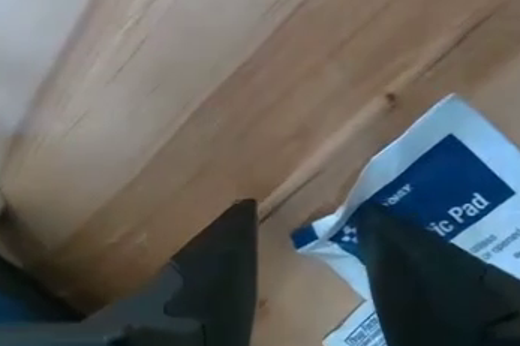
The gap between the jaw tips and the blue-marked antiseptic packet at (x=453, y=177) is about 3.2 centimetres.
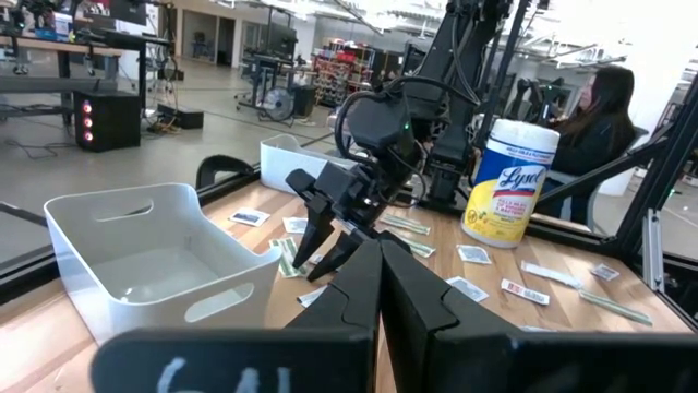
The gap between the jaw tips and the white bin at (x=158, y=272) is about 35.4 centimetres.
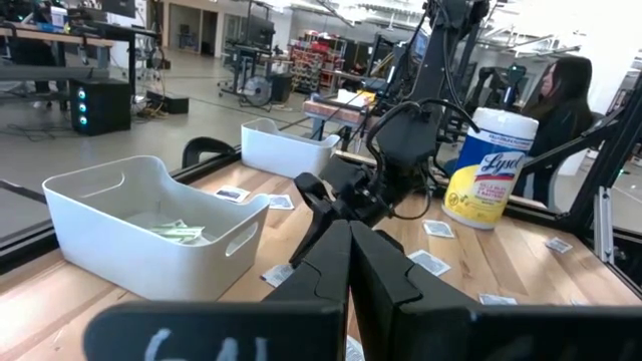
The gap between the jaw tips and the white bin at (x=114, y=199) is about 38.3 centimetres.
